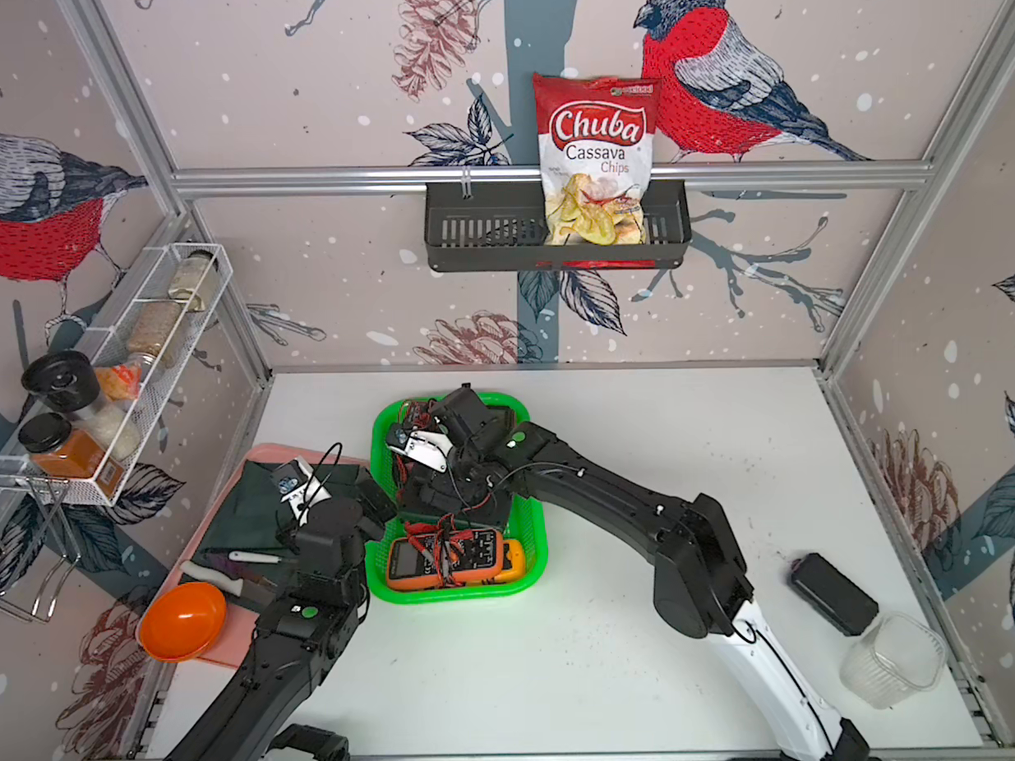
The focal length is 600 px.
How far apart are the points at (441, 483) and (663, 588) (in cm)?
35.8
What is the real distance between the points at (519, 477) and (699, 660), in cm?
41.4
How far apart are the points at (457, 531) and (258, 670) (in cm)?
39.6
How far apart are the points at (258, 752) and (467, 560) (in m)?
0.394
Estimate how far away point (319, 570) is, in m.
0.616
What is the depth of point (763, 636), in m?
0.627
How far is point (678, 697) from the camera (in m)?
0.831
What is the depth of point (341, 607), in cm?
63.1
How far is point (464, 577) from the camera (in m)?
0.850
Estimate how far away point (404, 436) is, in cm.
80.6
